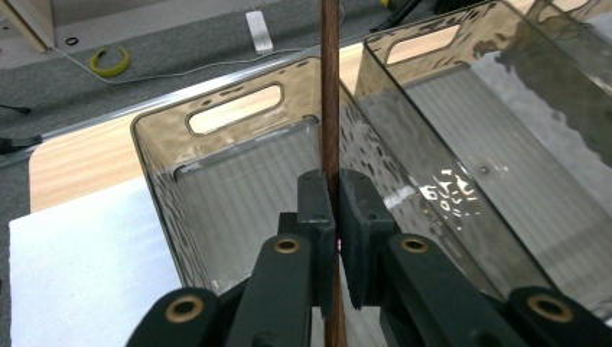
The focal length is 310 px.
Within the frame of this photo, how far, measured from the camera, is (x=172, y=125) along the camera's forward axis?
24.3 cm

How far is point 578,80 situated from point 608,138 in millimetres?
53

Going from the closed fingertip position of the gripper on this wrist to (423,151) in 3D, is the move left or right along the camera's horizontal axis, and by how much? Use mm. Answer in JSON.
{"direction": "right", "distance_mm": 81}

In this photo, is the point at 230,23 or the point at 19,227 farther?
the point at 230,23

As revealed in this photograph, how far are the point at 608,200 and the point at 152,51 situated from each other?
1520mm

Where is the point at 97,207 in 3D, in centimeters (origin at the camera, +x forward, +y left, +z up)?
(27.1, 18.2, -2.9)

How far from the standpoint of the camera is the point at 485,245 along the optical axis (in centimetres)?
21.2

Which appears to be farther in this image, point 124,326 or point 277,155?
point 277,155

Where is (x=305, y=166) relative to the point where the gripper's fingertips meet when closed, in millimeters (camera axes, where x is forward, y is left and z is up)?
(176, 10, 14)

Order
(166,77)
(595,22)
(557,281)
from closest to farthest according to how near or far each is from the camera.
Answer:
(557,281)
(595,22)
(166,77)

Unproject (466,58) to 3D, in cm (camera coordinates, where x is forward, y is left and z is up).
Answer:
(35.4, -18.3, 13.1)

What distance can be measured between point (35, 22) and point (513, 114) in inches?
66.46

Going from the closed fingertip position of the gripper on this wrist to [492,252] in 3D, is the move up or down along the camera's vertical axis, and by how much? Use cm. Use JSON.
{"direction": "down", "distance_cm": 4.5}

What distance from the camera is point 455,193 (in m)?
0.222

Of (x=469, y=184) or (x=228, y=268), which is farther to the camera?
(x=228, y=268)

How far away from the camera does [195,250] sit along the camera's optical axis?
23.9 centimetres

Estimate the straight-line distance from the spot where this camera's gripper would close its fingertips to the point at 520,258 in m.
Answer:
0.146

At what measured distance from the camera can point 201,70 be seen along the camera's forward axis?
50.94 inches

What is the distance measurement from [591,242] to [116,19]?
1.795 m

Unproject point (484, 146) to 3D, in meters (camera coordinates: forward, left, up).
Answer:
(0.305, -0.175, 0.027)

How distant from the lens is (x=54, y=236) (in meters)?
0.258

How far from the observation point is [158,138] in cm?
24.5

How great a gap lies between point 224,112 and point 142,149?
0.071 metres

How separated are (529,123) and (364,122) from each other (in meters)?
0.201

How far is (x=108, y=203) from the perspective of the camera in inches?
10.74

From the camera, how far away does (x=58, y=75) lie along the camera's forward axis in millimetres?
1263

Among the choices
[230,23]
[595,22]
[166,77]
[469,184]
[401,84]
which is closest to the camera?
[469,184]
